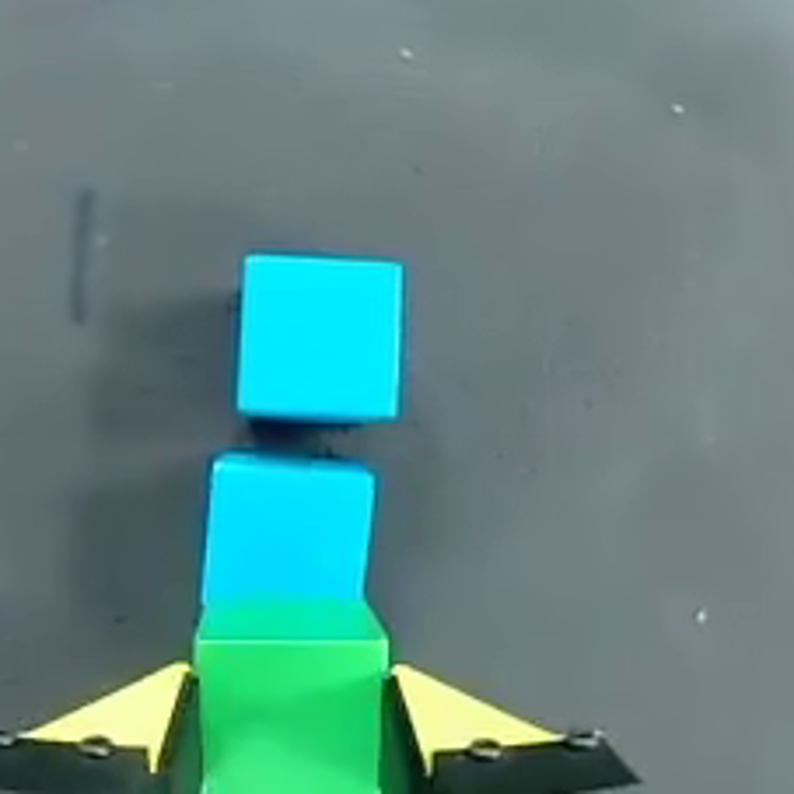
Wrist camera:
Question: What's the minimum gripper opening that fits around the blue cube near (320,320) in centimeters? Leave out the unit.
Answer: 2.9

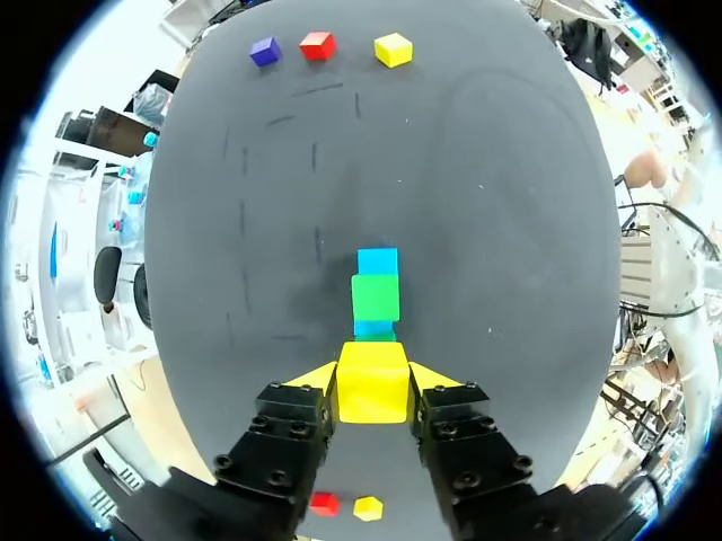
Question: What's the minimum gripper opening that fits around the green cube near (375,292) in centimeters? Leave out the unit.
Answer: 2.9

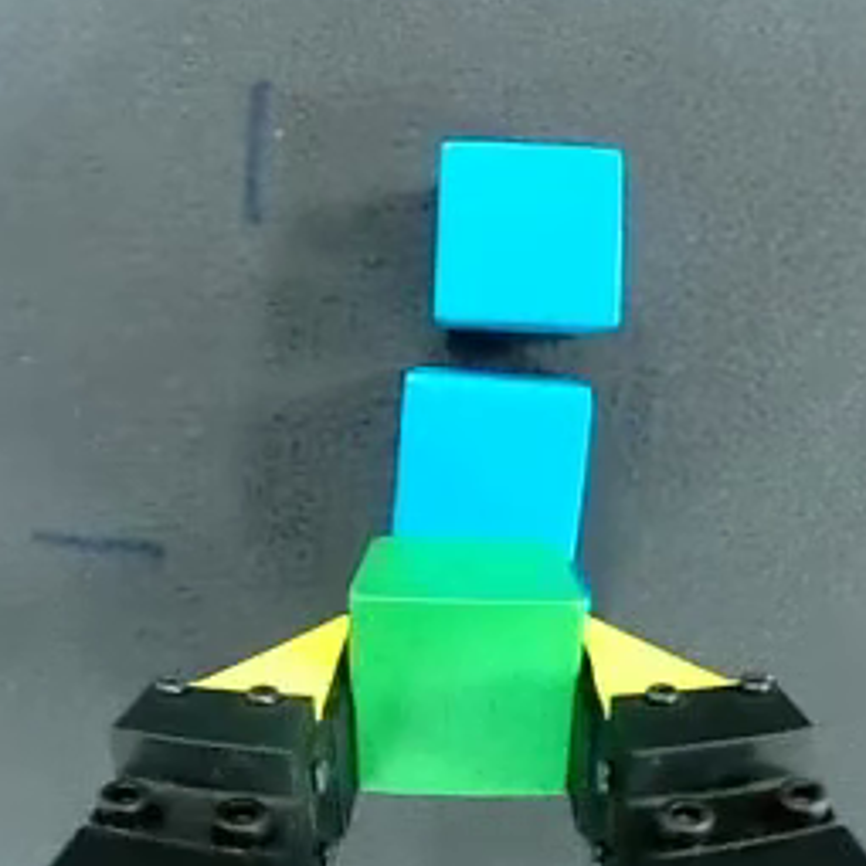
Question: What's the minimum gripper opening that fits around the small blue cube near (531,212) in centimeters? Leave out the unit.
Answer: 2.9

